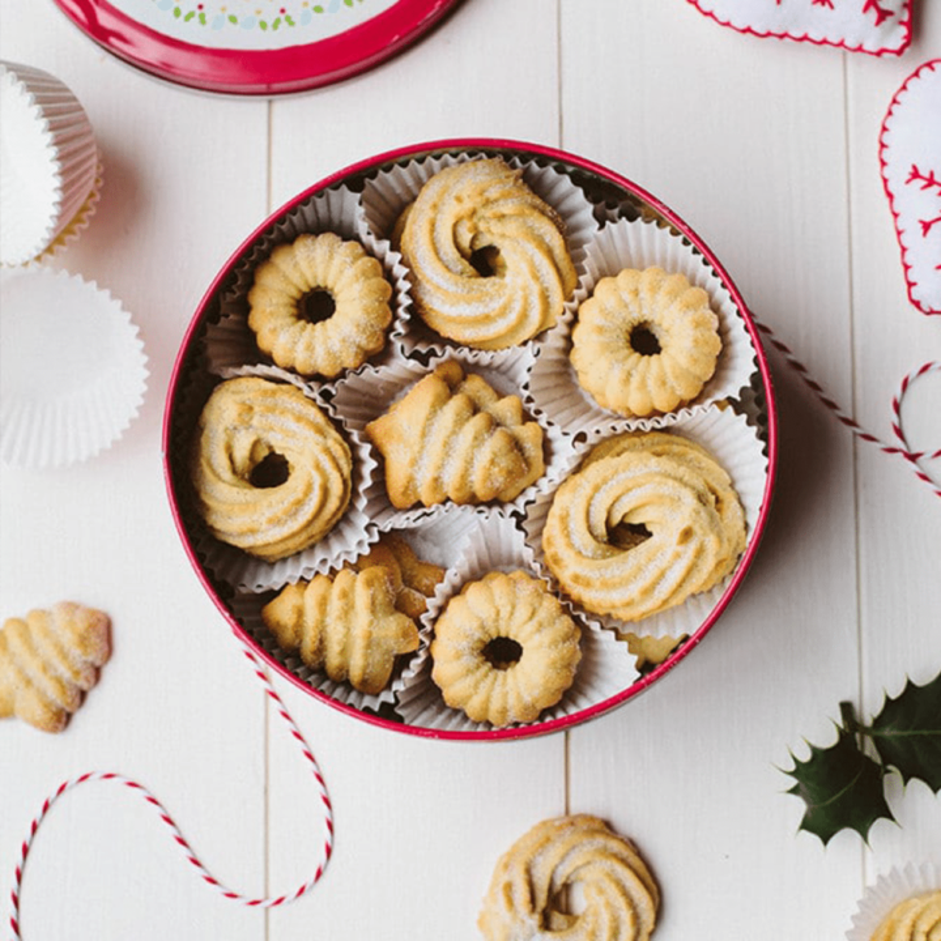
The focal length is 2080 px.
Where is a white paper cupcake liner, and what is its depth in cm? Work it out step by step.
Pixel: (750, 494)
Endpoints: (586, 617), (756, 434)
Size in the image = √((756 − 586)² + (617 − 434)²) = 250 px
Real size ≈ 8.2 cm
Distance from the camera = focal length × real size / size in the image = 2080 × 8.2 / 250 = 68.2 cm
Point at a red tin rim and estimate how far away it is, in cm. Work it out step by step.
Pixel: (767, 392)
Endpoints: (401, 152), (574, 722)
Size in the image = √((574 − 401)² + (722 − 152)²) = 596 px
Real size ≈ 18.8 cm
Distance from the camera = focal length × real size / size in the image = 2080 × 18.8 / 596 = 65.6 cm
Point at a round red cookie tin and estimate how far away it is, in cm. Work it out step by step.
Pixel: (566, 437)
Endpoints: (190, 557), (744, 306)
Size in the image = √((744 − 190)² + (557 − 306)²) = 608 px
Real size ≈ 20.3 cm
Distance from the camera = focal length × real size / size in the image = 2080 × 20.3 / 608 = 69.4 cm
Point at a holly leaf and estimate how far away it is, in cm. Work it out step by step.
Pixel: (839, 788)
Endpoints: (825, 748), (864, 839)
Size in the image = √((864 − 825)² + (839 − 748)²) = 99 px
Real size ≈ 3.4 cm
Distance from the camera = focal length × real size / size in the image = 2080 × 3.4 / 99 = 71.4 cm
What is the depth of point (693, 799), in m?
0.72
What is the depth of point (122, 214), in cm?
74.7
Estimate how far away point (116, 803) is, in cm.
73.5
